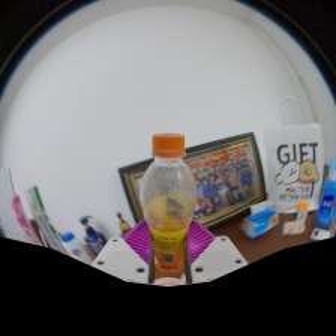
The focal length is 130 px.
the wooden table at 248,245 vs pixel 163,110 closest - the wooden table at 248,245
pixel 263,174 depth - 51.1 cm
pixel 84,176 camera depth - 50.6 cm
